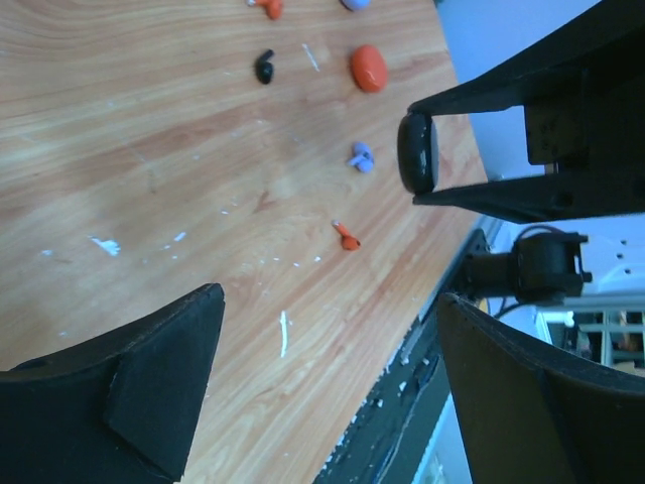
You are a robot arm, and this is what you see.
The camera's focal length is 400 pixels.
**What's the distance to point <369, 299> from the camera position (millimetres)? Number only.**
386

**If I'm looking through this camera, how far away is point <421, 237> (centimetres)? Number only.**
48.7

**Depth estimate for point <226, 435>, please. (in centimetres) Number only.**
24.9

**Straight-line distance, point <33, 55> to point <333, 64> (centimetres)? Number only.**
26.1

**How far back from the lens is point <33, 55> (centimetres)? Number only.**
19.4

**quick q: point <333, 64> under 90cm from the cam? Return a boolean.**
True

